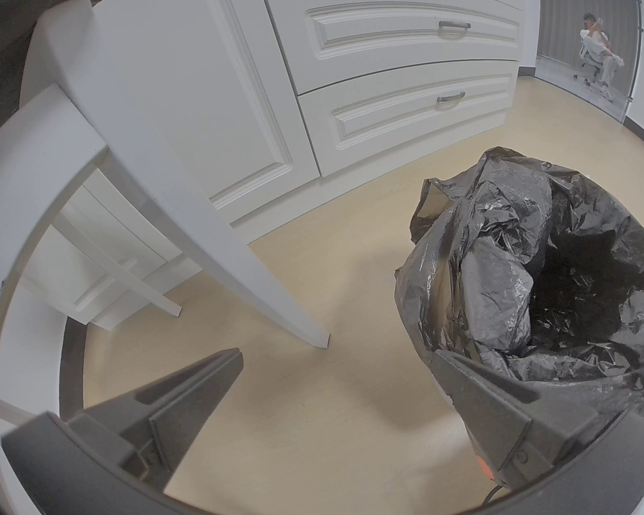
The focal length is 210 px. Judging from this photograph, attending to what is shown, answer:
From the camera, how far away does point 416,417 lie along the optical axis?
0.236 m

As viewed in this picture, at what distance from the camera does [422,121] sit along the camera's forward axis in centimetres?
43.1

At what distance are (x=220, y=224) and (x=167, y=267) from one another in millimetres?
450

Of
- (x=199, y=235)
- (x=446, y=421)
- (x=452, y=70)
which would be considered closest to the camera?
(x=199, y=235)

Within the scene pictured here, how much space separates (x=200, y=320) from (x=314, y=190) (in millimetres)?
393

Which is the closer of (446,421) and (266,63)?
(446,421)

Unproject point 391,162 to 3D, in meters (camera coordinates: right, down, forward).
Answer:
(0.180, -0.252, 0.506)

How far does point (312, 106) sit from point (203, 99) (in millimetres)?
184

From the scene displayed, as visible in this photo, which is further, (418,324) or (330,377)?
(330,377)

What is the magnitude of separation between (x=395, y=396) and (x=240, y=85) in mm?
522

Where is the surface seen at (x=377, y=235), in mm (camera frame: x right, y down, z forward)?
(116, -47, 430)

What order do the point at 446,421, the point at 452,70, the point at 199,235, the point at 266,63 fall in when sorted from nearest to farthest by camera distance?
the point at 199,235 → the point at 446,421 → the point at 266,63 → the point at 452,70

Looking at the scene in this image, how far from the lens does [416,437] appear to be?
21.9 cm

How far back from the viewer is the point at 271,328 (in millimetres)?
376

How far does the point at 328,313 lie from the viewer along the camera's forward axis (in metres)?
0.364

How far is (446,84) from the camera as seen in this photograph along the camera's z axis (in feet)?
1.219

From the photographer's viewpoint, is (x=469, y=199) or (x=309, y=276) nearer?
(x=469, y=199)

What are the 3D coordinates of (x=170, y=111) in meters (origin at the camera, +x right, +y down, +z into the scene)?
(-0.236, -0.218, 0.240)

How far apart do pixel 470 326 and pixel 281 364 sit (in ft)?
1.047

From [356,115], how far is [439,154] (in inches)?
12.74

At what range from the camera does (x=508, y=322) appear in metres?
0.077

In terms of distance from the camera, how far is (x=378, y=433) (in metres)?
0.238

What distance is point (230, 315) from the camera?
16.33 inches
